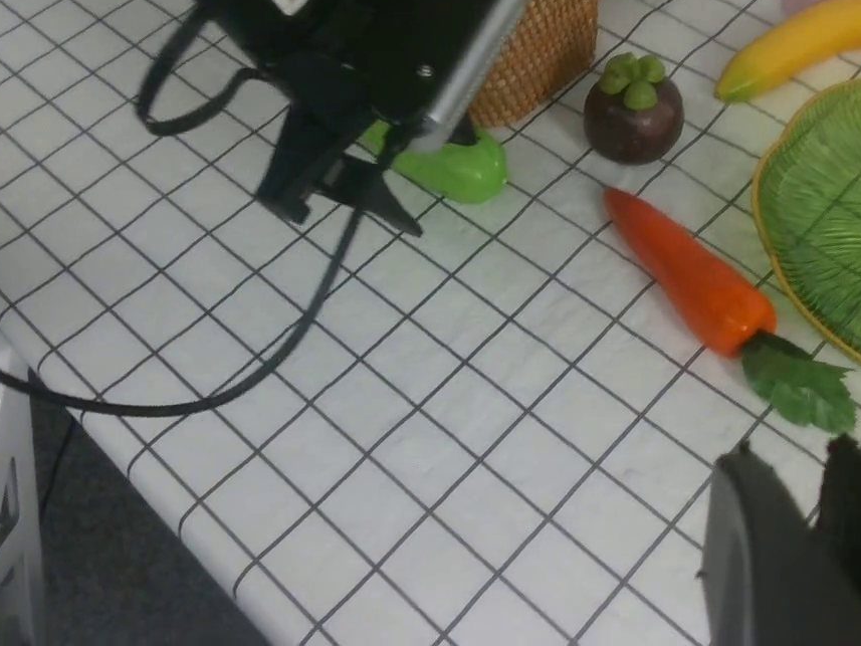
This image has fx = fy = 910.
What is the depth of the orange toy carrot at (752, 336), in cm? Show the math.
Real span ≈ 19.3 cm
Opposite edges: (605, 203), (852, 426)
Apparent span = √((852 - 605)² + (426 - 203)²) = 333 px
Depth = focal length · real span / apparent span = 910 · 19.3 / 333 = 52.7 cm
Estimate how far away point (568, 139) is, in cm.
62.2
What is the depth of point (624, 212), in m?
0.56
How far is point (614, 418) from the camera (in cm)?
50.4
